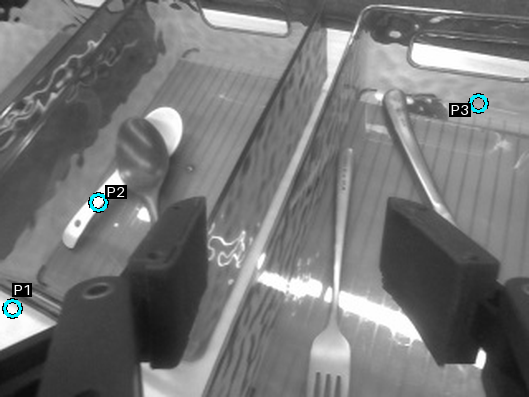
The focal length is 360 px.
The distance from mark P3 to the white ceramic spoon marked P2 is 0.297 metres.
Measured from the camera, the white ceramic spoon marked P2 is 0.276 metres away.
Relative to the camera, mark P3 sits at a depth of 0.265 metres.
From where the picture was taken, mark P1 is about 0.267 metres away.
